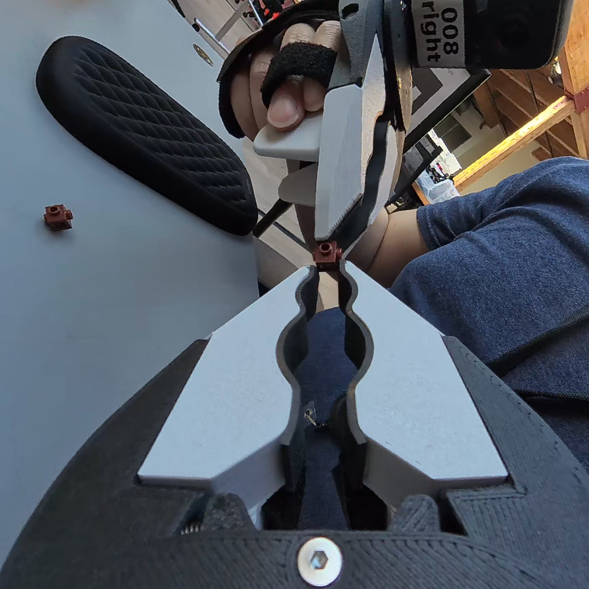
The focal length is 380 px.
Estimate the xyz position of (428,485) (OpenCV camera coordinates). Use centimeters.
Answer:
(2.3, 3.2, 6.1)

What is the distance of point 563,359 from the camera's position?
0.20 metres

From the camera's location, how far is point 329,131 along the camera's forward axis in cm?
15.3

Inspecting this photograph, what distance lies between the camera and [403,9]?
8.20 inches

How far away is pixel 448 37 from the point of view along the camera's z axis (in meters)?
0.21

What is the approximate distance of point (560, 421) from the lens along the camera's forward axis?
185 mm

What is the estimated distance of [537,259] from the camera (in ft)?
0.83

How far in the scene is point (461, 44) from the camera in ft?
0.68

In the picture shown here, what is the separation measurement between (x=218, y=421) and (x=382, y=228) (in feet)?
1.24

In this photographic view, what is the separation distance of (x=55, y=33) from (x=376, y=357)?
0.36 meters

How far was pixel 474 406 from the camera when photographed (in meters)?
0.07

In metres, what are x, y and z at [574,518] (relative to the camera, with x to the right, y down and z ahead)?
(0.044, 0.035, 0.053)

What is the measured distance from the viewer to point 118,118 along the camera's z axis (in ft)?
0.90

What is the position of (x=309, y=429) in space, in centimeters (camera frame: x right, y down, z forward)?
(1.1, 8.1, 22.3)
